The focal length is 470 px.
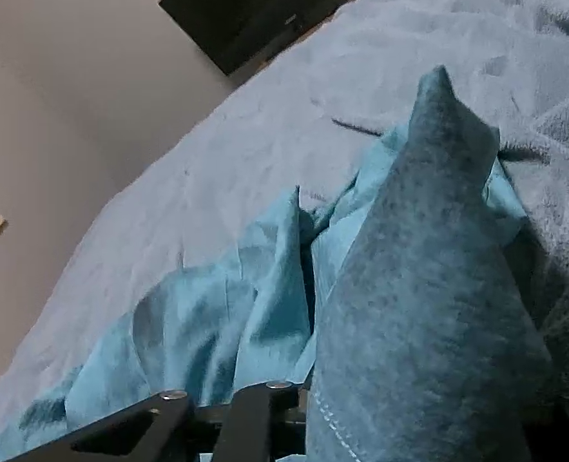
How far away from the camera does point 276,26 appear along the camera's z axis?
2.03m

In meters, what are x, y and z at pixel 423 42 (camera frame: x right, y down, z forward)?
(0.183, -0.262, 0.616)

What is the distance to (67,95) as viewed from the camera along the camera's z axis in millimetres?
2700

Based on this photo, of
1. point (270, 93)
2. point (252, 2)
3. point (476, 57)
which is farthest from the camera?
point (252, 2)

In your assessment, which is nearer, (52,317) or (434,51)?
(434,51)

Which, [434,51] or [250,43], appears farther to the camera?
[250,43]

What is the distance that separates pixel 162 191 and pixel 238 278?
80.8 cm

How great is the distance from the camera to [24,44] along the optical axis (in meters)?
2.53

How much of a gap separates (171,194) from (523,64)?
0.76 m

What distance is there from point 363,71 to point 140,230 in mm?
558

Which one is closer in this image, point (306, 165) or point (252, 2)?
point (306, 165)

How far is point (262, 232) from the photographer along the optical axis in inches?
14.07

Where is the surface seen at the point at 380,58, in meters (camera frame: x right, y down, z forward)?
(0.139, -0.264, 0.698)

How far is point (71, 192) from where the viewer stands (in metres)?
2.79

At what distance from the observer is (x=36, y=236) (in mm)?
2520

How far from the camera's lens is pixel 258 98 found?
105.6 centimetres

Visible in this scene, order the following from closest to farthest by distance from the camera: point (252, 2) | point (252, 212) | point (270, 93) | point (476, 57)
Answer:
point (476, 57) < point (252, 212) < point (270, 93) < point (252, 2)

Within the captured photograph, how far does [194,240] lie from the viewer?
0.73m

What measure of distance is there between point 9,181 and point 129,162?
0.78 meters

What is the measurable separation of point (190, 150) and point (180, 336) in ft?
2.87

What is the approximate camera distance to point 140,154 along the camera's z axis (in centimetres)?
284.8

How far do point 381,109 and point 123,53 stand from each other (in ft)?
7.57

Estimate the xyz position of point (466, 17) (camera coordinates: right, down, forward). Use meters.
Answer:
(0.225, -0.281, 0.553)
